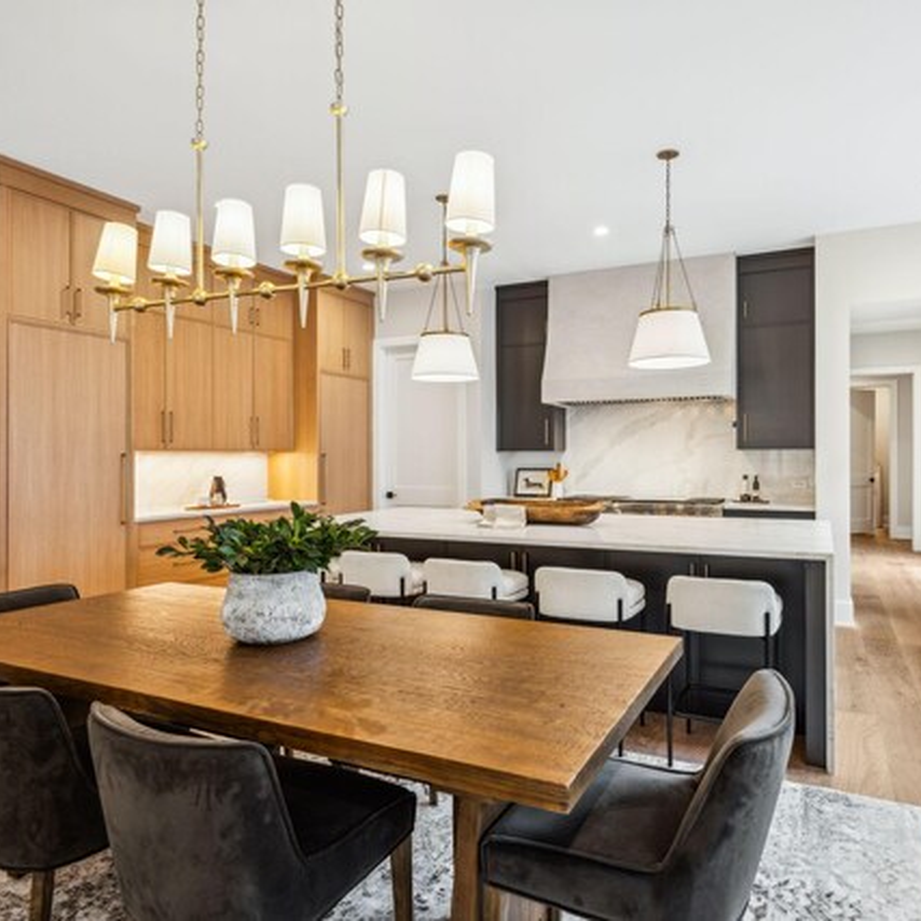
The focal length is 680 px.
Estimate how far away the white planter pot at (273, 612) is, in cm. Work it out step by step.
Opposite edges: (221, 608), (326, 608)
Physical size ≈ 27.2 cm
Size in pixels = 326 − 221 = 105 px
Depth = focal length × physical size / size in pixels = 680 × 27.2 / 105 = 176.2 cm
